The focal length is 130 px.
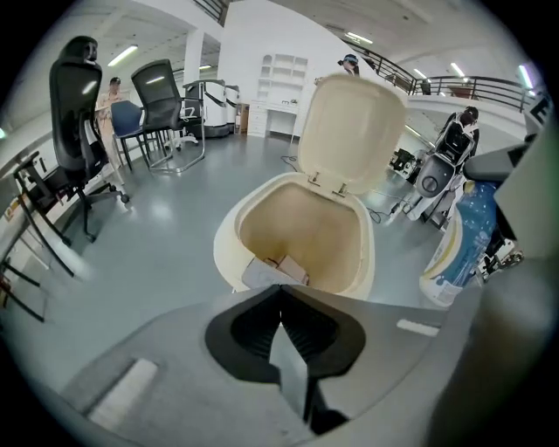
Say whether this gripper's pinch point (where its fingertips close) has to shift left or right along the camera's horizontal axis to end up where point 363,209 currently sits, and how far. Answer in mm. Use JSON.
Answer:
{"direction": "right", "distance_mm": 176}

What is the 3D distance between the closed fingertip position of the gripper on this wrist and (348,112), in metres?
0.33

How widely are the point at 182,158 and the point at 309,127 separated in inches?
67.46

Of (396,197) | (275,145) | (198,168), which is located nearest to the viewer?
(198,168)

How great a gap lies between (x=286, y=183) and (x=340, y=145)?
0.15 m

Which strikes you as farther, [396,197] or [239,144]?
[239,144]

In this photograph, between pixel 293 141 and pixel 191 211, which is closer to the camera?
pixel 191 211

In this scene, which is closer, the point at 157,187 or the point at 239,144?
the point at 157,187

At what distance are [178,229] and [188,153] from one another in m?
1.43

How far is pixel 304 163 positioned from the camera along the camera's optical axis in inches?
11.25

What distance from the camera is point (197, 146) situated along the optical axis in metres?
1.70

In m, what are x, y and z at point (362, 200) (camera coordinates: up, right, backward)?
(0.210, 0.861, -1.203)

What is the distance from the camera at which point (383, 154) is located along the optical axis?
0.21 metres

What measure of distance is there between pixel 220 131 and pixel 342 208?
2.73 m

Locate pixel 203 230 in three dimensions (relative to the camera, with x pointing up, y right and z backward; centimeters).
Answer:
(-5.3, -39.1, -64.2)

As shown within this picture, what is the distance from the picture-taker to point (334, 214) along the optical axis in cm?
30.6

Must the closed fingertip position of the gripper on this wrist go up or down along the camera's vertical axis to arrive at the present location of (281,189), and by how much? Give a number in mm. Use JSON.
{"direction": "up", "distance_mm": 123}

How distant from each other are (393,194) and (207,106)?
3.37 m

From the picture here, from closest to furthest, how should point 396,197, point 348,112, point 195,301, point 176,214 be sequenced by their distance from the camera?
point 348,112 < point 195,301 < point 176,214 < point 396,197

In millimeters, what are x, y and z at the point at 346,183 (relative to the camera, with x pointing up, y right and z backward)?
(84, 156, -274)

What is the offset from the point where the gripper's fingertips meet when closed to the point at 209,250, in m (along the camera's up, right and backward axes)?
(-0.083, -0.326, -0.460)

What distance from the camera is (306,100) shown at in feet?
7.79

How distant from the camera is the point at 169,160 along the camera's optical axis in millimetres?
1256

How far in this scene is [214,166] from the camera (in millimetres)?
1222

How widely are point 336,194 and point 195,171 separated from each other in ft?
4.24

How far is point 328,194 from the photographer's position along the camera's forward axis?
286mm

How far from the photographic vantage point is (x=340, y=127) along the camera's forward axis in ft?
0.75
